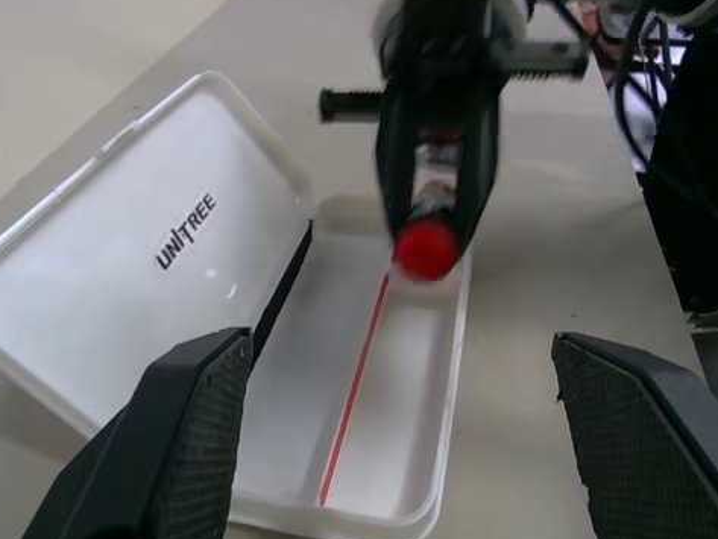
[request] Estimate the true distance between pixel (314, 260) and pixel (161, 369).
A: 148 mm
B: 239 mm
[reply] B
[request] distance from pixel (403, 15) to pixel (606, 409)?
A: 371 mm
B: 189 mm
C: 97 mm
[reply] B
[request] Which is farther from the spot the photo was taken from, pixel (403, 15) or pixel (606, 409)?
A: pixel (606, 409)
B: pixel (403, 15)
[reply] B
